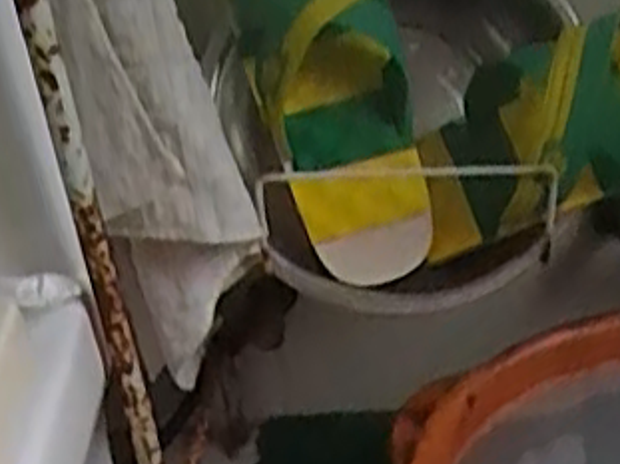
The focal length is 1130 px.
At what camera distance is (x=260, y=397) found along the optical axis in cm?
107.5

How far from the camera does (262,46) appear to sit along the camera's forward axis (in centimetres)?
71.8

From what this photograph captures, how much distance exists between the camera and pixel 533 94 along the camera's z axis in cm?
70.5

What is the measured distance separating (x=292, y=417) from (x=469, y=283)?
0.416 meters

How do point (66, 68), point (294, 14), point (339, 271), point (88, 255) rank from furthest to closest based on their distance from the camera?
point (339, 271) > point (294, 14) > point (88, 255) > point (66, 68)

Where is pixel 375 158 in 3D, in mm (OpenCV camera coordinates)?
(41, -46, 702)

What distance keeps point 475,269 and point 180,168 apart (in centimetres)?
21.3

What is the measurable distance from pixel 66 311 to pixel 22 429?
8.8 cm

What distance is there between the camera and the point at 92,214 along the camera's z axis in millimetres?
615

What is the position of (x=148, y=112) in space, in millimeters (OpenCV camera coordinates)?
(-86, -64, 605)

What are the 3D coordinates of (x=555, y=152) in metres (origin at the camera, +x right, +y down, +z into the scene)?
(0.145, -0.047, 0.661)

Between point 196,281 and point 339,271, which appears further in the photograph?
point 339,271

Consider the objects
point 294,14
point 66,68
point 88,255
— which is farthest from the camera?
point 294,14

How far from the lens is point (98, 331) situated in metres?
0.685

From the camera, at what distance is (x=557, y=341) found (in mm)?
763

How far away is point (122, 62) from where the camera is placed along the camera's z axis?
23.56 inches

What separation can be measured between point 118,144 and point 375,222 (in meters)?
0.191

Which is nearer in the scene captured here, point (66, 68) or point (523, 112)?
point (66, 68)

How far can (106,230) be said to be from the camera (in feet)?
2.084

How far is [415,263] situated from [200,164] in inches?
7.57

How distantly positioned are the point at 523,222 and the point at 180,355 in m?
0.231

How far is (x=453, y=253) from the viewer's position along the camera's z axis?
2.389 ft
